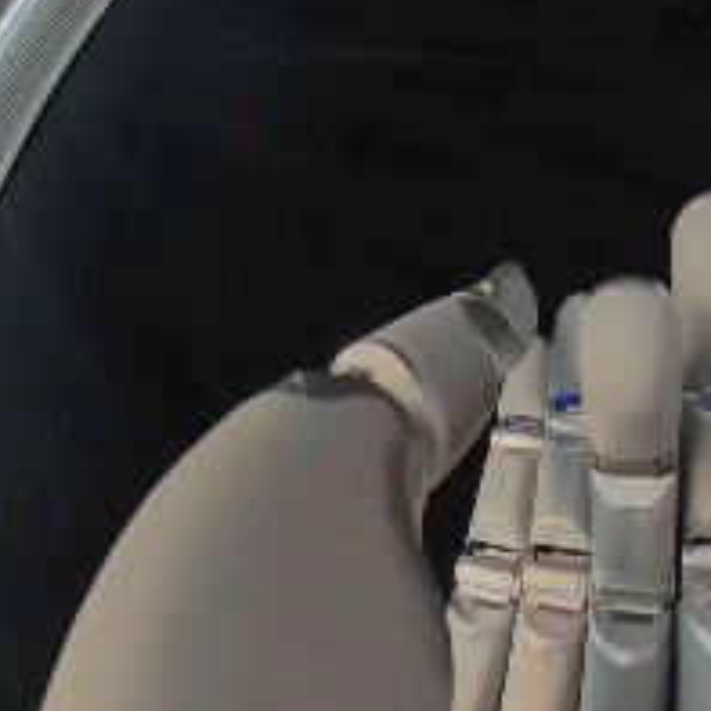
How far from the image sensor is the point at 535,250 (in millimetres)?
636

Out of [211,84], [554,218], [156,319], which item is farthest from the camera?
[211,84]

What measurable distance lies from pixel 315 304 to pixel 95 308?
1.438ft

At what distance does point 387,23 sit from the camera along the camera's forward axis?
866mm

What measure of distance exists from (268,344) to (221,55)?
58.8cm

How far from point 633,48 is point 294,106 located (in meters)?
0.581

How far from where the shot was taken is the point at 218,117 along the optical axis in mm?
909

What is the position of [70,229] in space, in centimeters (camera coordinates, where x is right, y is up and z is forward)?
(-59.1, 22.9, 94.7)

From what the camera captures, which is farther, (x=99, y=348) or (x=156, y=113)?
(x=156, y=113)

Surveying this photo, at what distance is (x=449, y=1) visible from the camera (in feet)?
2.770

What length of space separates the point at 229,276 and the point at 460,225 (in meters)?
0.354

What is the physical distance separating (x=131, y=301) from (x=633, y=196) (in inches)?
31.40

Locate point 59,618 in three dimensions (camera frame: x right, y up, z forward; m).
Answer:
(-0.490, -0.318, 0.676)

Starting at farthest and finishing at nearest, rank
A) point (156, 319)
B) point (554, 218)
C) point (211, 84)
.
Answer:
1. point (211, 84)
2. point (156, 319)
3. point (554, 218)

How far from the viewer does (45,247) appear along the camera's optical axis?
0.960 m

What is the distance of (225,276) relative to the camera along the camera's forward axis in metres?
0.770

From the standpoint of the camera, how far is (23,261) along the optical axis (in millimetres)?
974

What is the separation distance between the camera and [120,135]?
0.998 metres

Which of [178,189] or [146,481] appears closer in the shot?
[146,481]

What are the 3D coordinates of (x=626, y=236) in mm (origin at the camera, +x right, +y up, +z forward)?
(358, 141, 605)

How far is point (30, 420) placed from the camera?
816mm

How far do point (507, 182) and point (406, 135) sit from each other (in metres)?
0.175

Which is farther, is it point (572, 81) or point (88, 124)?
point (88, 124)
